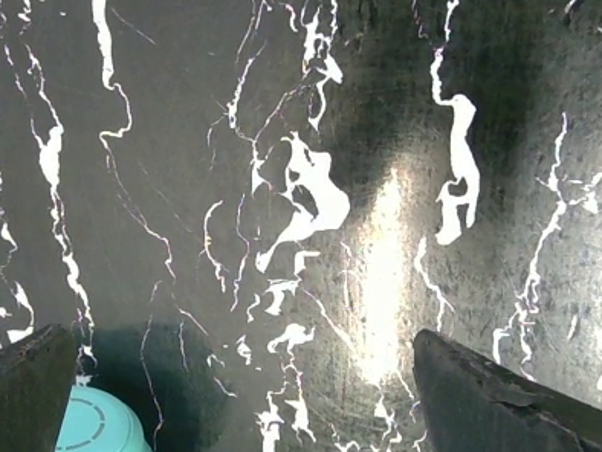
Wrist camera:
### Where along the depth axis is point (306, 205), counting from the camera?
I'd estimate 24 centimetres.

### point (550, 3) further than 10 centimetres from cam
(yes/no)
Yes.

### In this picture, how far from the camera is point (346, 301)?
It's about 24 centimetres away.

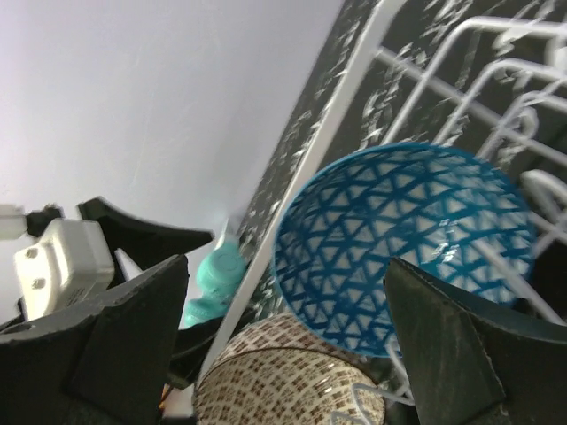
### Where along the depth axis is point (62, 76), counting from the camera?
I'd estimate 51 centimetres.

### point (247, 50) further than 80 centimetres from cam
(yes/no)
No.

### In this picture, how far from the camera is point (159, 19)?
It's about 49 centimetres away.

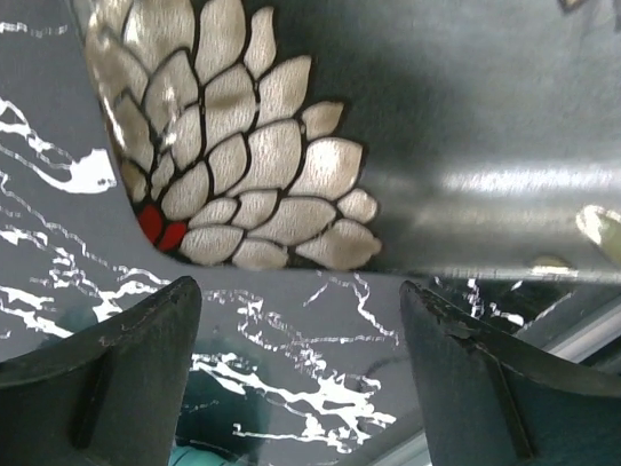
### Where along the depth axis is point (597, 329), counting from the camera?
I'd estimate 18 centimetres.

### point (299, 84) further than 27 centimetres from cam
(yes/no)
No.

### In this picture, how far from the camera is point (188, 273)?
It's about 18 centimetres away.

